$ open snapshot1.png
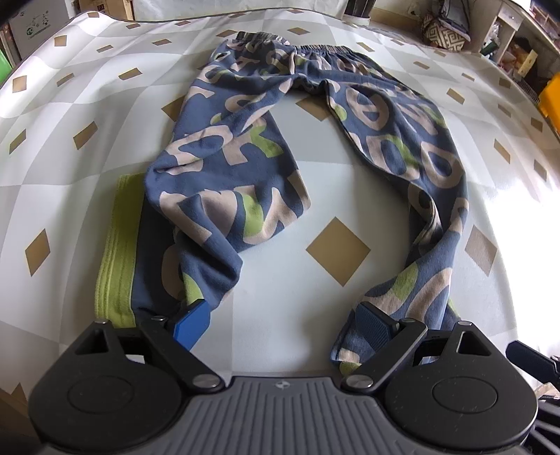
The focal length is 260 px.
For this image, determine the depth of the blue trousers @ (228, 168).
23.8 centimeters
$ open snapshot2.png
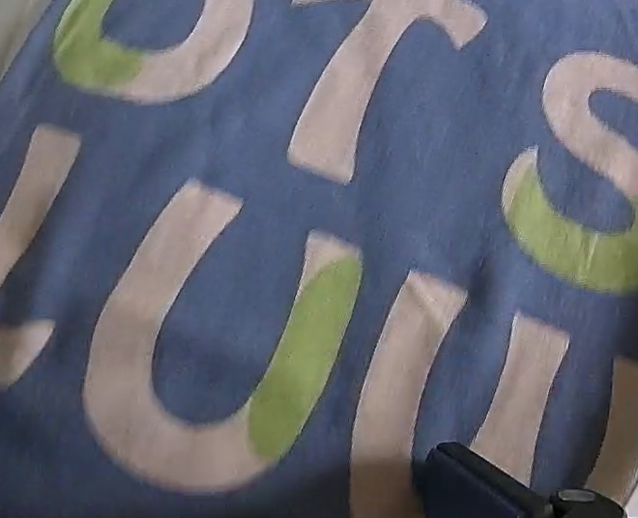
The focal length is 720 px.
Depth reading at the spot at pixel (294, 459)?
15.8 centimeters
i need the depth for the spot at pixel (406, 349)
16.9 centimeters
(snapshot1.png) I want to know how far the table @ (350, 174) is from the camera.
24.7 centimeters
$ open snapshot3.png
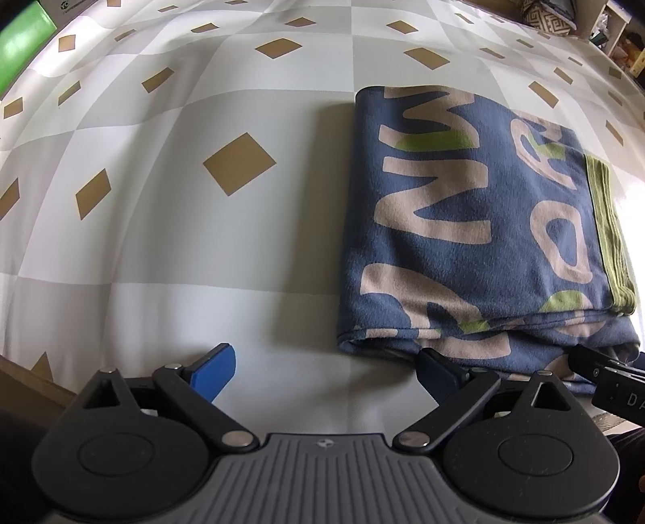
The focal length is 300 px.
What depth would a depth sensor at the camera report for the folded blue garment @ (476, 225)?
15.5 centimeters
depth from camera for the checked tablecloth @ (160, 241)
18.2 centimeters
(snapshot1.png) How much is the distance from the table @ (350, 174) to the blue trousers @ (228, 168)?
11.9 centimeters
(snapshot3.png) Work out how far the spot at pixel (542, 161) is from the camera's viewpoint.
18.0 centimeters
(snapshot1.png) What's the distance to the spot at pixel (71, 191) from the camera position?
23.8 centimeters
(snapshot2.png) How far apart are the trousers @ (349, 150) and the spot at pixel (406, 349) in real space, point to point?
5.4 centimeters
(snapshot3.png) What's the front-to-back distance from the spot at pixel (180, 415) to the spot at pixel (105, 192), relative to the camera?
15.0 centimeters
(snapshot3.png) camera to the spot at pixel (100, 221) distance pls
20.8 centimeters
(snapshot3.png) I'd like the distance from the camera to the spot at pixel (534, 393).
7.0 centimeters
